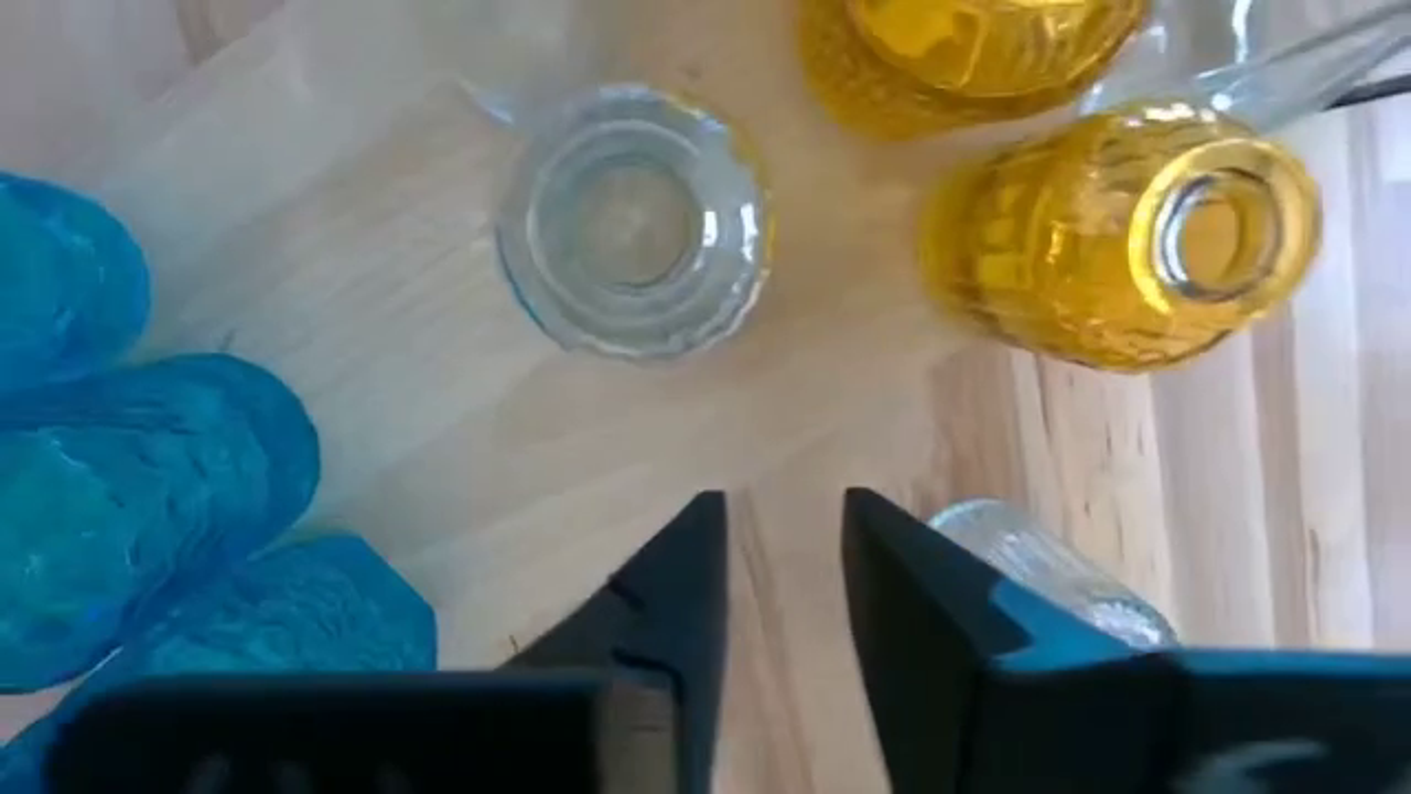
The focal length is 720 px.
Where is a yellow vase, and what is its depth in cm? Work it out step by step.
Location: (1118, 239)
Edge pixels: (1076, 124), (1173, 361)
Size in the image = sqrt((1173 - 1076)**2 + (361 - 124)**2) = 256 px
Real size ~ 5.4 cm
Distance from the camera = focal length * real size / size in the image = 720 * 5.4 / 256 = 15.2 cm
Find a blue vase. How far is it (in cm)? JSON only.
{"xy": [159, 453], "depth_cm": 16.6}
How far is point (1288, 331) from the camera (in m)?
0.291
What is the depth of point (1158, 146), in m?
0.139
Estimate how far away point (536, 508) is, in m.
0.239
